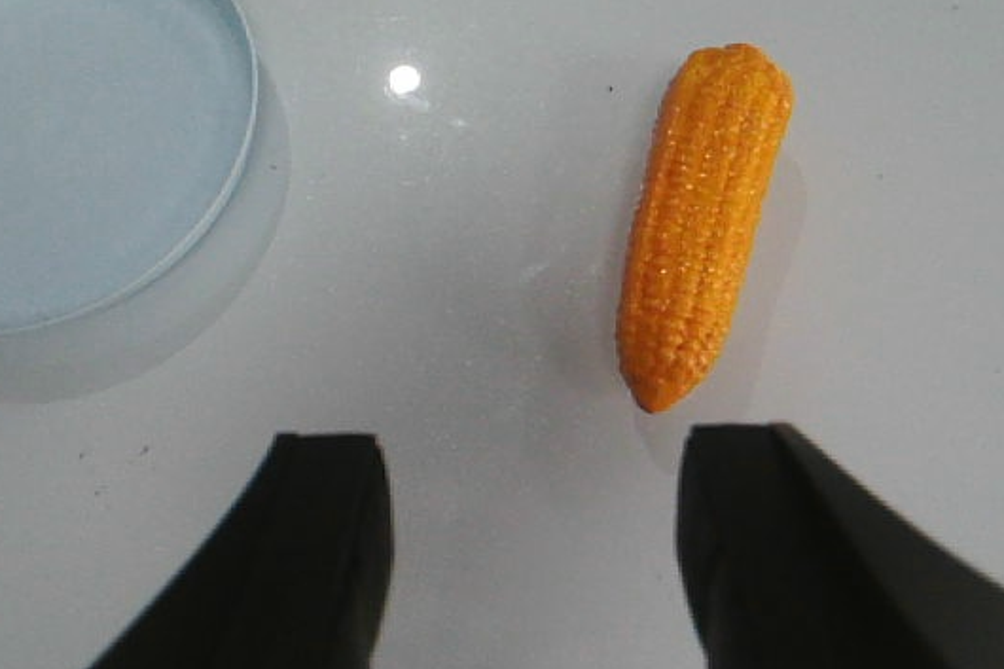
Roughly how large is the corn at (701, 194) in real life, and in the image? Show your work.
Actual size ~ 13.4 cm
Opposite edges: (641, 405), (744, 44)
Apparent size = sqrt((744 - 641)**2 + (405 - 44)**2) = 375 px
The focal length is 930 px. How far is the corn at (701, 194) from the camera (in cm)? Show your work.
Depth = focal length * actual size / apparent size = 930 * 13.4 / 375 = 33.2 cm
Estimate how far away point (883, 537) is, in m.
0.087
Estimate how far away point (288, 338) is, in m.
0.352
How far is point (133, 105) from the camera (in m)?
0.392
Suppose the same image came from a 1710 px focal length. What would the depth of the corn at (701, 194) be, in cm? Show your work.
Depth = focal length * actual size / apparent size = 1710 * 13.4 / 375 = 61.1 cm
